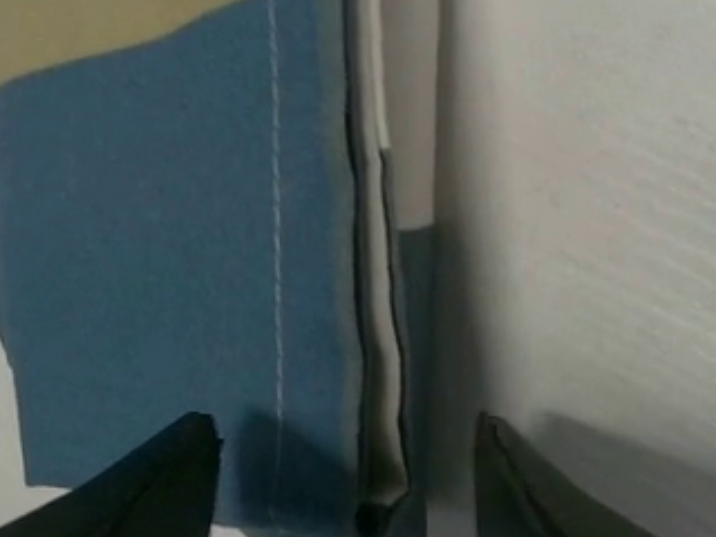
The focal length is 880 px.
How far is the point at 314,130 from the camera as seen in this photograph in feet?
0.458

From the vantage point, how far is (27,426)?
0.706 feet

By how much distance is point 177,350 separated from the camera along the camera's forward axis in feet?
0.558

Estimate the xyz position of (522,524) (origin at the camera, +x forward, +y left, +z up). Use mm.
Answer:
(96, -18, -29)

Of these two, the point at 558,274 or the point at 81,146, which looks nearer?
the point at 558,274

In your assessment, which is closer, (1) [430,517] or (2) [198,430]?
(2) [198,430]

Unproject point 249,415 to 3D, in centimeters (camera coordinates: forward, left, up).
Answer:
(15.6, 1.9, -2.6)

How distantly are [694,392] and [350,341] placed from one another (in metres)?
0.054

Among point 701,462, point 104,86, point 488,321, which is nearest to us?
point 701,462

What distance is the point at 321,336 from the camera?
0.142 m

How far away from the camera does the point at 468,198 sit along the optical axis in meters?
0.158

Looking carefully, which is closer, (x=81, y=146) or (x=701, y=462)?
(x=701, y=462)

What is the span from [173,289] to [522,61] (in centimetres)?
7.7

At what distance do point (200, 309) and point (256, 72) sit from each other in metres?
0.045

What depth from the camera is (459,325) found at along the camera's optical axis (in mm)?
163

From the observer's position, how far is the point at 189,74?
16.1 centimetres

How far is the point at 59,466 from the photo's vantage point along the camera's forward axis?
206mm

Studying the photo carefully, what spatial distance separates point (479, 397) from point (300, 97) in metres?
0.063

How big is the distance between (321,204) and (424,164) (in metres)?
0.027

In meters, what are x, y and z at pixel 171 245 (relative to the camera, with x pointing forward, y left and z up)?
(0.169, 0.036, 0.004)

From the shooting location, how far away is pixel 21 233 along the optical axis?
20.9 cm

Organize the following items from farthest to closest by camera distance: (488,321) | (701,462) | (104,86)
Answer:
(104,86) > (488,321) > (701,462)

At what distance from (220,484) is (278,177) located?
0.196 feet
